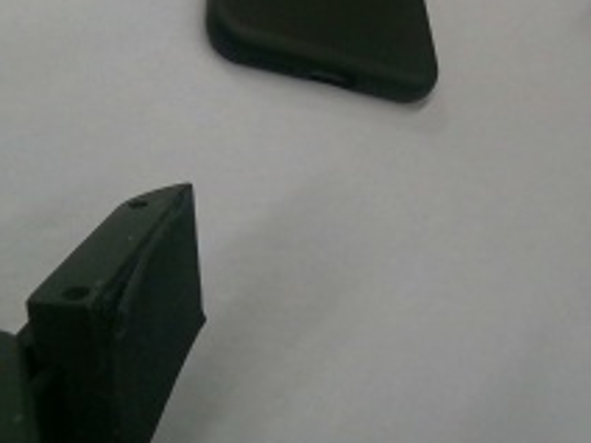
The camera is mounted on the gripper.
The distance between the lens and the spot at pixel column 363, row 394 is 14.6 centimetres.
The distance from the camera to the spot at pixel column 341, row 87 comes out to 19.3 centimetres.
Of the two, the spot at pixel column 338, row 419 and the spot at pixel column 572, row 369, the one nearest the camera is the spot at pixel column 338, row 419.
